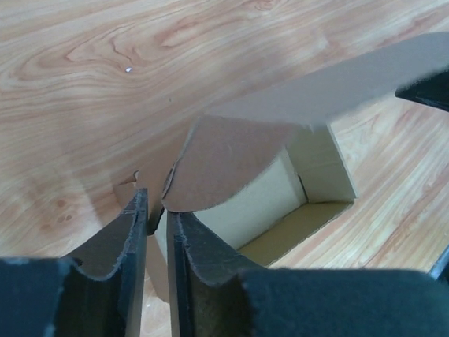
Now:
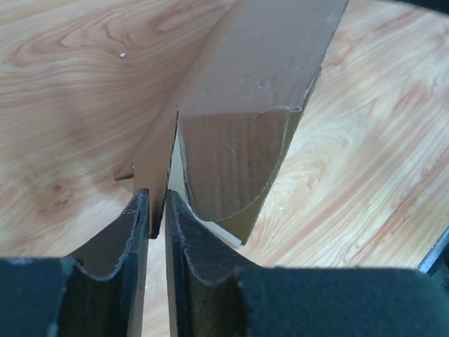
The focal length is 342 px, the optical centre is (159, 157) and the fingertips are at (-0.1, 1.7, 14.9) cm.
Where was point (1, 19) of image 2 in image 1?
[9, 33]
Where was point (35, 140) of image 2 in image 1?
[39, 154]
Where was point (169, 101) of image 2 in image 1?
[174, 116]
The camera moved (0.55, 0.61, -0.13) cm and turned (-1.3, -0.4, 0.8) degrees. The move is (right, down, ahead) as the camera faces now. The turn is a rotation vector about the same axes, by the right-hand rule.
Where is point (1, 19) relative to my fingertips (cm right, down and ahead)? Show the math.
Match in image 1: (9, 33)
Lens distortion: small
Without the rotation = (9, 33) rotated by (1.3, 0.4, -0.8) degrees = (9, 27)
Parallax in x = 9 - 1 = 8 px, too small to triangulate
Estimated depth ≈ 24.2 cm
Right of the camera ≈ -11.3 cm
Down from the camera ≈ -9.9 cm
Offset = (right, down, depth) - fingertips = (-11.3, -9.9, 24.2) - (-0.1, 1.7, 14.9) = (-11.2, -11.6, 9.3) cm
Between the fingers? no
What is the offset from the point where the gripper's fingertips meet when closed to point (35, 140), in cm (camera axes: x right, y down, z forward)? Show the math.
Match in image 1: (39, 154)
Lens distortion: small
Without the rotation = (39, 154) rotated by (1.3, 0.4, -0.8) degrees = (42, 148)
Parallax in y = 148 - 140 = 8 px, too small to triangulate
Estimated depth ≈ 24.0 cm
Right of the camera = (x - centre x) · depth / focal length = (35 - 159) · 24.0 / 342 = -8.7 cm
Down from the camera = (y - centre y) · depth / focal length = (140 - 157) · 24.0 / 342 = -1.2 cm
Offset = (right, down, depth) - fingertips = (-8.7, -1.2, 24.0) - (-0.1, 1.7, 14.9) = (-8.6, -2.9, 9.1) cm
Between the fingers? no
